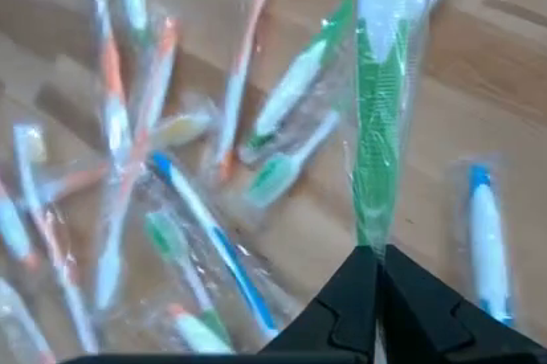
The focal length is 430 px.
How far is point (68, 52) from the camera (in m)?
0.314
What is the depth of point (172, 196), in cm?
24.7
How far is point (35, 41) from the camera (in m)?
0.330
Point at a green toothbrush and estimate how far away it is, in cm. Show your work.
Pixel: (167, 238)
Edge pixels: (151, 213), (227, 332)
Size in the image = sqrt((227 - 151)**2 + (332 - 213)**2) = 141 px
Real size ~ 8.1 cm
Distance = focal length * real size / size in the image = 430 * 8.1 / 141 = 24.7 cm
